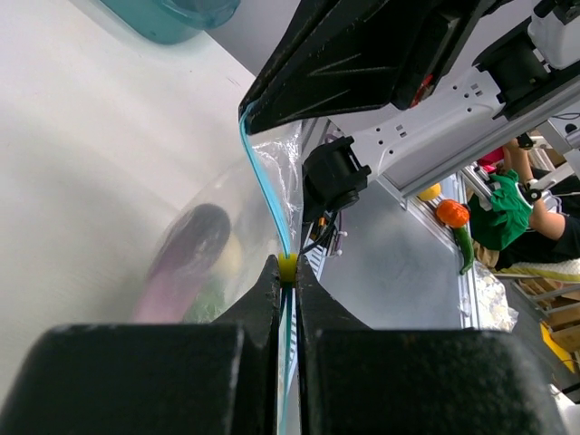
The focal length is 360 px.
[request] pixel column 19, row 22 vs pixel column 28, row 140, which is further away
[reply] Pixel column 19, row 22.
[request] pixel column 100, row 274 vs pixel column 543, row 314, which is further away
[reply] Pixel column 543, row 314.
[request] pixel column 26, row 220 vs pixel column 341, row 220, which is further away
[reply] Pixel column 341, row 220.
